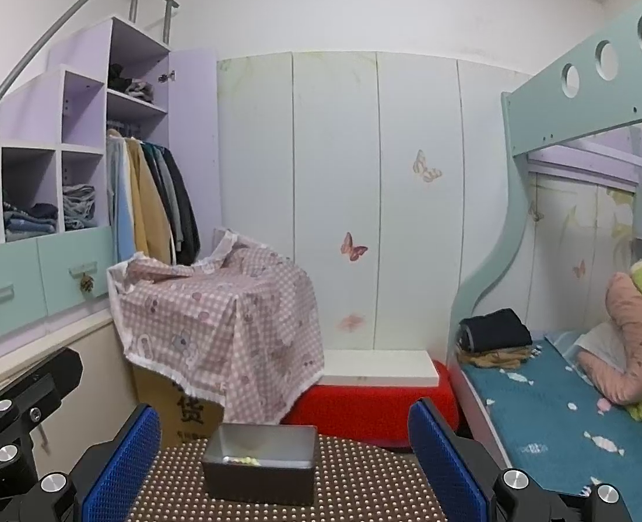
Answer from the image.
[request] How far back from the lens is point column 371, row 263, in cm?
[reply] 170.6 cm
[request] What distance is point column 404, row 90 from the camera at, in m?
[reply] 1.577 m
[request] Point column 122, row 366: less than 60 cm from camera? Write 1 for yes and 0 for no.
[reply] 0
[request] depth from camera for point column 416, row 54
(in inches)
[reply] 60.7 in
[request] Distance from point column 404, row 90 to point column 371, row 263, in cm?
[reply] 86.8 cm
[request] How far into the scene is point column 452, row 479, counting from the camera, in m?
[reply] 0.081 m
